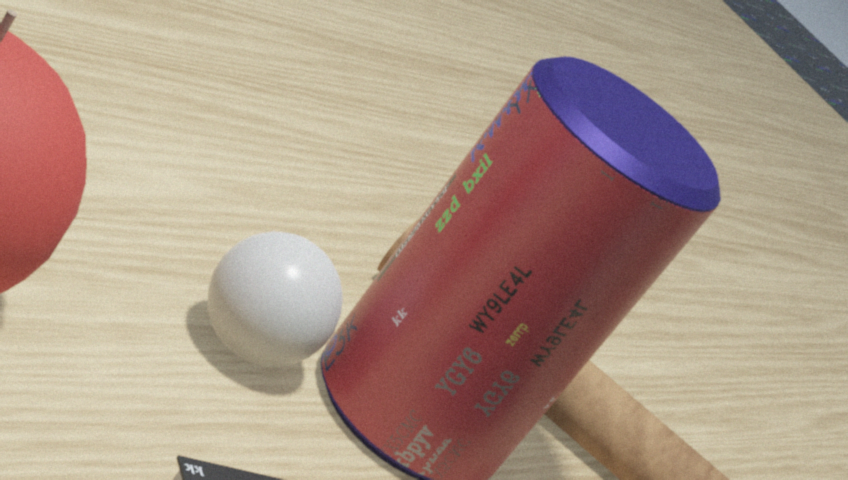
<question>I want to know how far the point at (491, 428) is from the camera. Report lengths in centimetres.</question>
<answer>approximately 48.7 centimeters</answer>
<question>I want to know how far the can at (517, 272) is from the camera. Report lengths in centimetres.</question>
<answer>approximately 46.1 centimeters</answer>
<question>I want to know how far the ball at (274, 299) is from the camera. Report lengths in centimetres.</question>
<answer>approximately 47.0 centimeters</answer>
